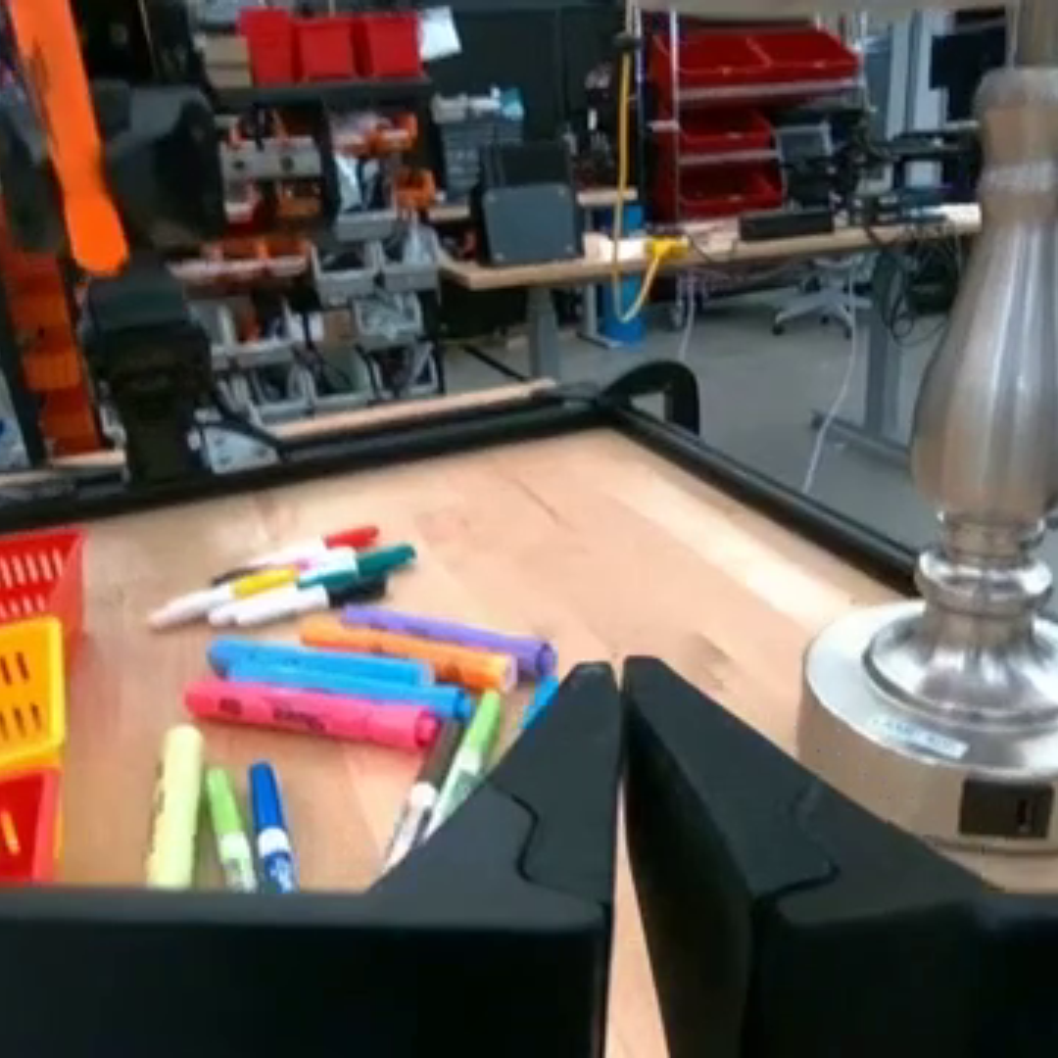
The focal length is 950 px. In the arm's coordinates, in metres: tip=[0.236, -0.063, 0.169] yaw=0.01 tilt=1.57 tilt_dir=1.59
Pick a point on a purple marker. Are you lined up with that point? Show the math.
Purple marker: at (521, 648)
Going straight down, the gripper lands: below the picture
Offset right in the picture ≈ -0.025 m
Offset up in the picture ≈ 0.311 m
Picture right, in the arm's axes = (cos(yaw), sin(yaw)) = (cos(0.01), sin(0.01)) = (1.000, 0.010)
Picture up, in the arm's axes = (-sin(yaw), cos(yaw)) = (-0.010, 1.000)
Move = offset right × picture right + offset up × picture up = -0.025 × (1.000, 0.010) + 0.311 × (-0.010, 1.000) = (-0.028, 0.311) m
Target = tip + move = (0.236, -0.063) + (-0.028, 0.311) = (0.208, 0.248) m
Length of the move = √((-0.028)² + 0.311²) = 0.312 m
Lined up (within 0.02 m)? 0.312 ≥ 0.02, so no
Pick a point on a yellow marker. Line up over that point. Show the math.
Yellow marker: at (180, 753)
Going straight down, the gripper lands: below the picture
Offset right in the picture ≈ -0.165 m
Offset up in the picture ≈ 0.235 m
Picture right, in the arm's axes = (cos(yaw), sin(yaw)) = (cos(0.01), sin(0.01)) = (1.000, 0.010)
Picture up, in the arm's axes = (-sin(yaw), cos(yaw)) = (-0.010, 1.000)
Move = offset right × picture right + offset up × picture up = -0.165 × (1.000, 0.010) + 0.235 × (-0.010, 1.000) = (-0.167, 0.233) m
Target = tip + move = (0.236, -0.063) + (-0.167, 0.233) = (0.069, 0.170) m
Length of the move = √((-0.167)² + 0.233²) = 0.287 m
Already lined up (within 0.02 m)? 0.287 ≥ 0.02, so no
